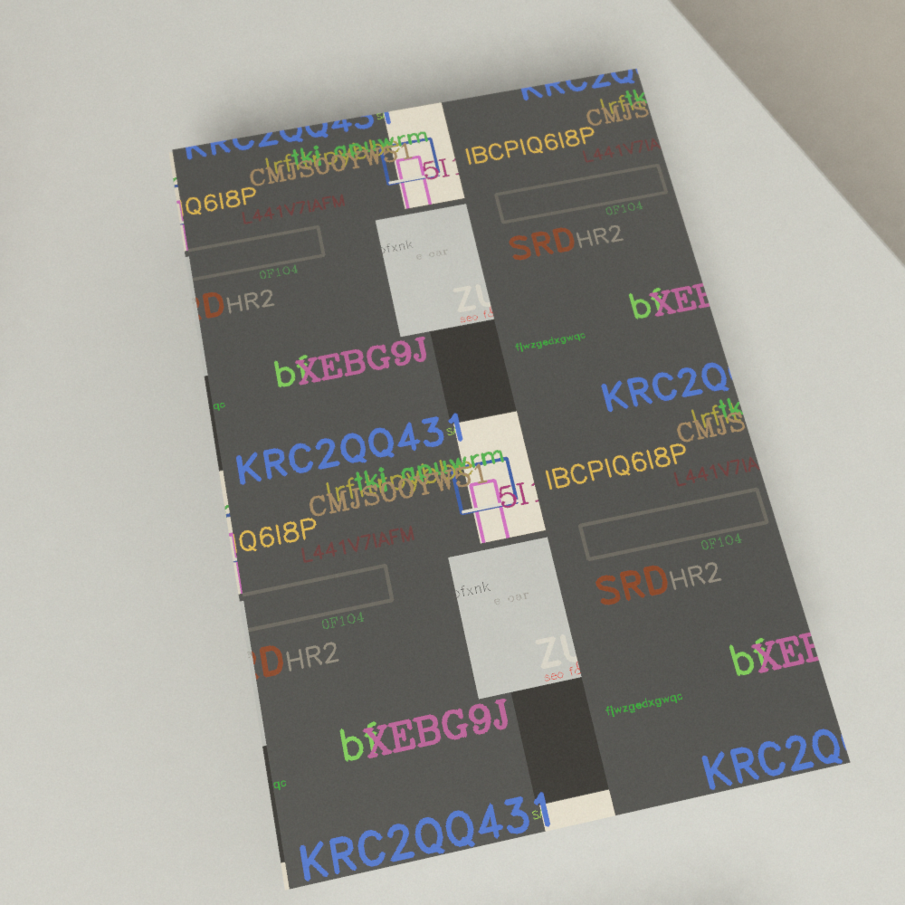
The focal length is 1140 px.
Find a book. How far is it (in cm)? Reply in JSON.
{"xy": [486, 480], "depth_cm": 25.5}
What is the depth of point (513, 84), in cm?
32.7
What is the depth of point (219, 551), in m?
0.284
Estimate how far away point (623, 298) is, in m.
0.269
